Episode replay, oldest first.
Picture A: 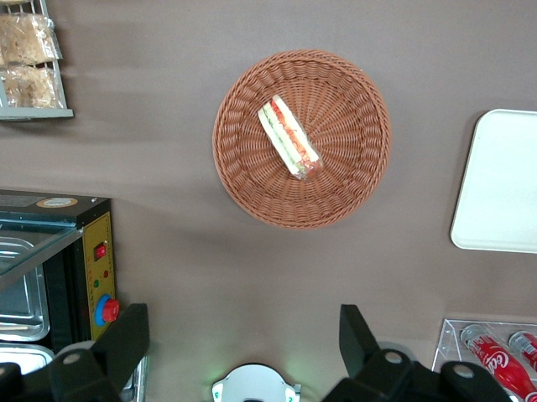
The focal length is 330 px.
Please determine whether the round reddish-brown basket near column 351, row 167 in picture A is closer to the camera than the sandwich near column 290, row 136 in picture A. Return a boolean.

false

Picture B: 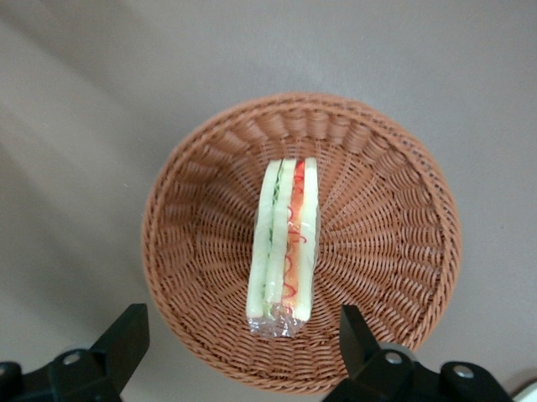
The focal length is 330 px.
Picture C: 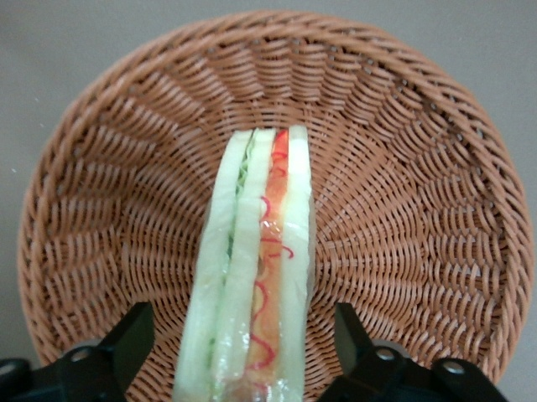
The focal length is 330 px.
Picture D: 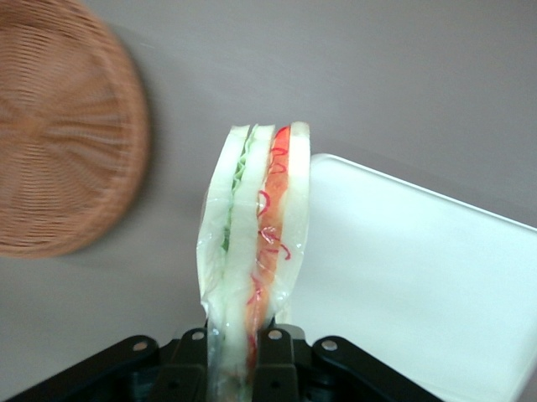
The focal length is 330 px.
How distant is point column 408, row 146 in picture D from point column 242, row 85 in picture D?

20.8 cm

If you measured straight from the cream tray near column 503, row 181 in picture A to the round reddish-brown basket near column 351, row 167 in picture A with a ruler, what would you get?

29.2 cm

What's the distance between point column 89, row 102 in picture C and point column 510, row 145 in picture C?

27.5 cm

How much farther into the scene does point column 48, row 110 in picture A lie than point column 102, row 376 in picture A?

43.4 cm

